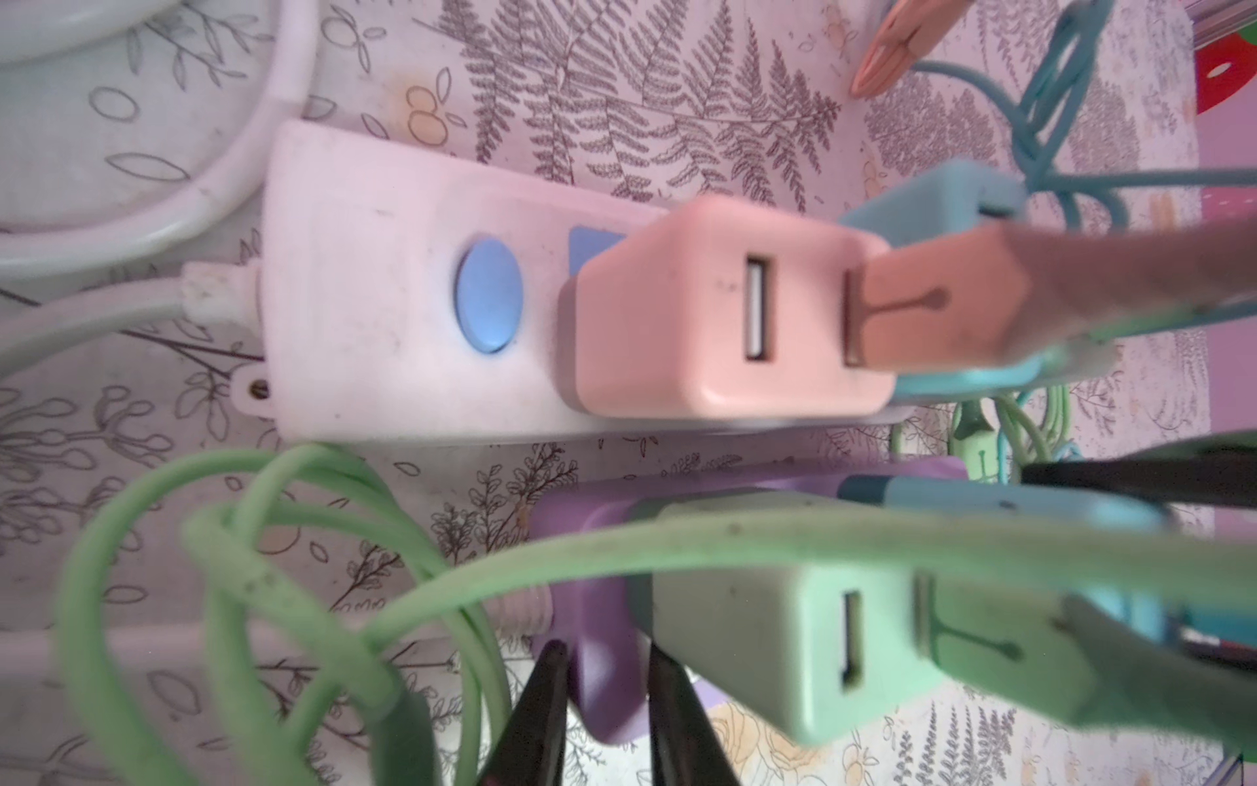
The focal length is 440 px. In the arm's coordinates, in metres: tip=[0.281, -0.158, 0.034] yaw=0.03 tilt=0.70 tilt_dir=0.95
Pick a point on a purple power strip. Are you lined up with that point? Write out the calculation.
Purple power strip: at (596, 629)
Spot straight below the gripper: (605, 667)
Gap right in the image ~ -0.004 m
Gap up in the image ~ 0.009 m
Image right, in the arm's axes = (cos(yaw), sin(yaw)) = (cos(0.03), sin(0.03)) = (1.000, 0.030)
Image up, in the arm's axes = (-sin(yaw), cos(yaw)) = (-0.030, 1.000)
Move = gap right * image right + gap up * image up = -0.004 * (1.000, 0.030) + 0.009 * (-0.030, 1.000) = (-0.004, 0.009) m
Goal = tip + move = (0.281, -0.158) + (-0.004, 0.009) = (0.277, -0.149) m
Distance to move = sqrt((-0.004)**2 + 0.009**2) = 0.010 m
Lined up (within 0.02 m)? 0.010 < 0.02, so yes
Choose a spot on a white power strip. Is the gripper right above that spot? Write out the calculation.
White power strip: at (377, 214)
Spot straight below the gripper: (605, 667)
Gap right in the image ~ -0.046 m
Gap up in the image ~ 0.081 m
Image right, in the arm's axes = (cos(yaw), sin(yaw)) = (cos(0.03), sin(0.03)) = (1.000, 0.030)
Image up, in the arm's axes = (-sin(yaw), cos(yaw)) = (-0.030, 1.000)
Move = gap right * image right + gap up * image up = -0.046 * (1.000, 0.030) + 0.081 * (-0.030, 1.000) = (-0.048, 0.080) m
Goal = tip + move = (0.281, -0.158) + (-0.048, 0.080) = (0.233, -0.078) m
Distance to move = sqrt((-0.048)**2 + 0.080**2) = 0.093 m
Lined up (within 0.02 m)? 0.093 >= 0.02, so no
